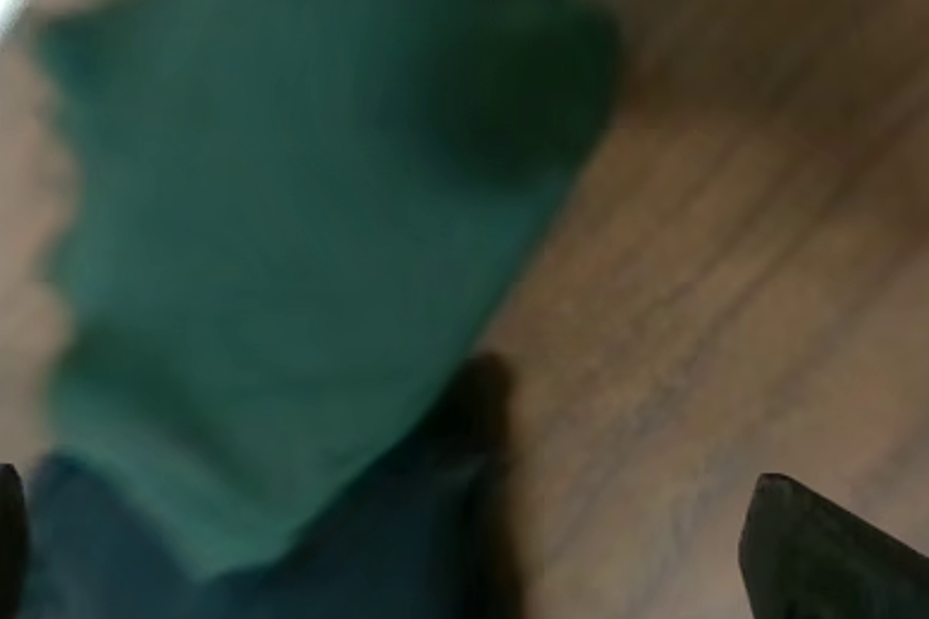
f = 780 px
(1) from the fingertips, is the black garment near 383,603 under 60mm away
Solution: no
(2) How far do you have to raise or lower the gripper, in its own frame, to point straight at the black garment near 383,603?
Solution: down 83mm
